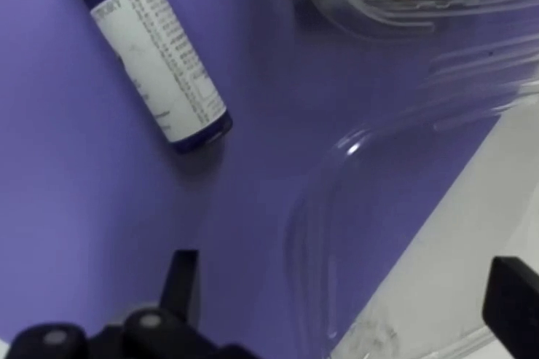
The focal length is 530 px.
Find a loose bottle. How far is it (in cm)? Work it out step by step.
Position in the image: (158, 56)
Opposite edges: (115, 54), (178, 19)
Size in the image = √((178 − 115)² + (54 − 19)²) = 72 px
Physical size ≈ 2.3 cm
Depth = focal length × physical size ÷ size in the image = 530 × 2.3 ÷ 72 = 16.9 cm
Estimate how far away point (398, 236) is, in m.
0.255
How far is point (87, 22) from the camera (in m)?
0.182
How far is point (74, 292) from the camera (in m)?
0.195
